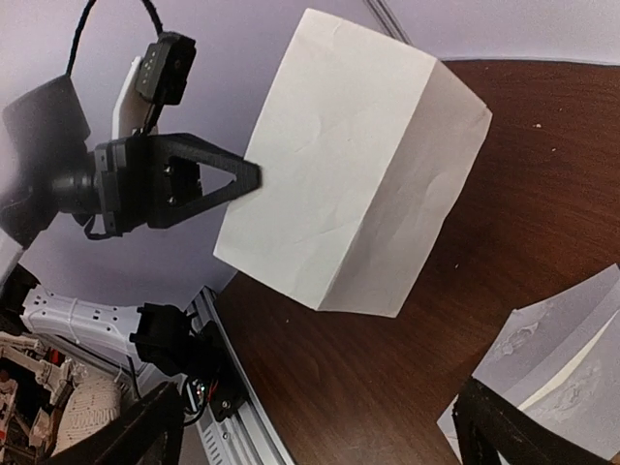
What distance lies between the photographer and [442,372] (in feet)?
0.921

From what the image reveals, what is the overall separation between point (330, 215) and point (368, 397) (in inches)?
8.55

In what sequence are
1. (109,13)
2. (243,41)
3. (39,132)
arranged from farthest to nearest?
(243,41) > (109,13) > (39,132)

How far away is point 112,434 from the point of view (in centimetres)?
5.8

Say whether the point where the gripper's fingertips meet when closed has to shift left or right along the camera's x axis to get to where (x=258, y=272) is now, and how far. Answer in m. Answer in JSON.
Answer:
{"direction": "left", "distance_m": 0.041}

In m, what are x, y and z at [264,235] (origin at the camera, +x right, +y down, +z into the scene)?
(-0.034, 0.004, 0.222)

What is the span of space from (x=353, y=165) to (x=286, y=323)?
1.038 ft

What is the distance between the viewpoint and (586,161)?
0.949 ft

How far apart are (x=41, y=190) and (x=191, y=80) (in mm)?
380

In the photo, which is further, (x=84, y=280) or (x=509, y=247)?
(x=84, y=280)

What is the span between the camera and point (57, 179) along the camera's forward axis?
0.221 metres

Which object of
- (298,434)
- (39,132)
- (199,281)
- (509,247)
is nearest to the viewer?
(39,132)

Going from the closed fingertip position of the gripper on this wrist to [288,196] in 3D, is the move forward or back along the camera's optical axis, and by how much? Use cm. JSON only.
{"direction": "forward", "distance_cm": 12.1}

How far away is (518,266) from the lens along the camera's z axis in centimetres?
29.0

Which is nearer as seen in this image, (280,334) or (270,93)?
(270,93)

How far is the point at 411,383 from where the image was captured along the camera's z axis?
29.4cm

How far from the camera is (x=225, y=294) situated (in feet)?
1.995

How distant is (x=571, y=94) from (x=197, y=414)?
749 millimetres

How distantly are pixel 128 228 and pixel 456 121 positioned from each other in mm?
237

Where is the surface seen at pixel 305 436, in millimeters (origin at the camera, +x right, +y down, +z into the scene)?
(-10, 234, 325)

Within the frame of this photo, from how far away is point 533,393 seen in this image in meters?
0.212

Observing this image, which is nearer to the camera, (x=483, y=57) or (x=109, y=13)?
(x=109, y=13)

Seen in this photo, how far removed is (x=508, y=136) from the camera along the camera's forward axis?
15.47 inches

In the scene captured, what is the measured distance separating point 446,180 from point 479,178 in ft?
0.662

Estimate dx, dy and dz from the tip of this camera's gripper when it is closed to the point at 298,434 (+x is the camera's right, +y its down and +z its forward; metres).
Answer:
(-0.020, 0.182, 0.239)

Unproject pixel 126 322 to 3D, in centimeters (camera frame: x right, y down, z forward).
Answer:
(-25.6, 12.4, 38.5)

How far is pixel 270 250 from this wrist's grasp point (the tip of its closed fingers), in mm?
141
